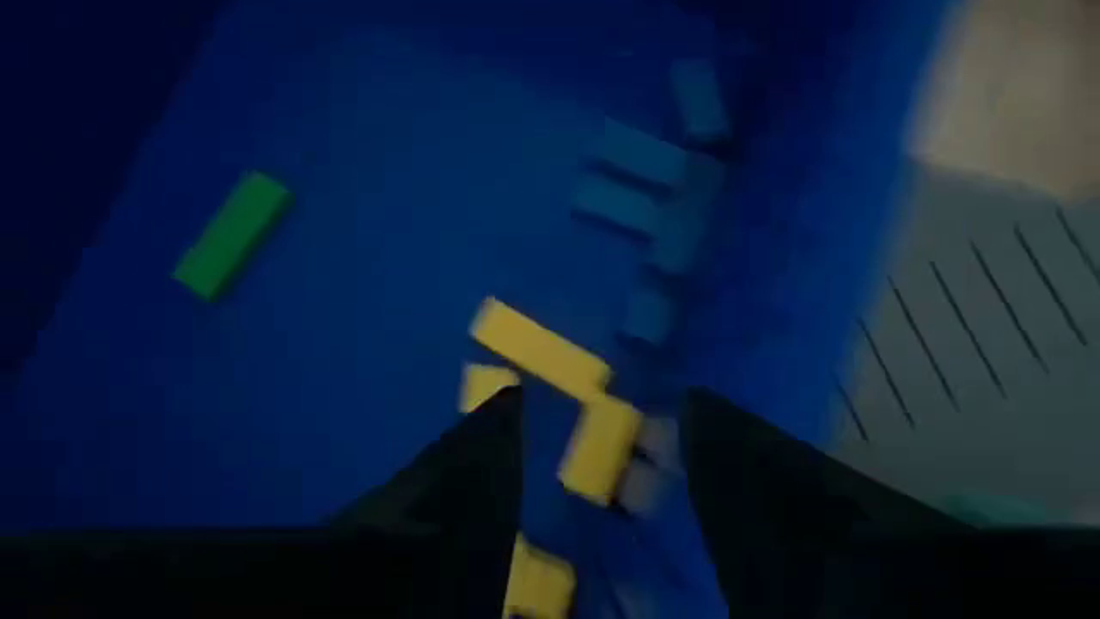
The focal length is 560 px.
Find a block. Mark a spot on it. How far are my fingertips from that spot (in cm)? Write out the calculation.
Where the fingertips would meet: at (605, 412), depth ≈ 11.0 cm
Block: at (212, 263), depth ≈ 36.6 cm
Ahead = object depth - fingertip depth = 36.6 - 11.0 = 25.6 cm
Right of the fingertips ≈ -23.6 cm
Down from the fingertips ≈ -5.3 cm
Distance = sqrt(ahead^2 + right^2 + down^2) = sqrt(25.6^2 + (-23.6)^2 + (-5.3)^2) = 35.2 cm
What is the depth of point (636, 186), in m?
0.386
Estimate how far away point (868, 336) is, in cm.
37.7
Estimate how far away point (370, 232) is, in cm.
38.7
